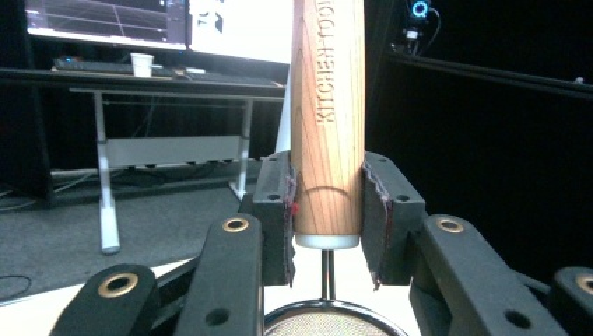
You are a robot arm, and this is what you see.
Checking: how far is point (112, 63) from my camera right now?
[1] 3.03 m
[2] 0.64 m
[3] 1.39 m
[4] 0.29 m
3
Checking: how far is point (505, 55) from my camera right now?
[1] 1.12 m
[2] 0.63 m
1
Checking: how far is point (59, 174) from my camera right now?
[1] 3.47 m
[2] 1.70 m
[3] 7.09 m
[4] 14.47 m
2
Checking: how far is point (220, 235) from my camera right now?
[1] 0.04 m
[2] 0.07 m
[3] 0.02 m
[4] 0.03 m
2
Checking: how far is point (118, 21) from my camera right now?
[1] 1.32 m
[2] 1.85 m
1
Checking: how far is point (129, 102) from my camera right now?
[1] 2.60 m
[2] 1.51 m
2
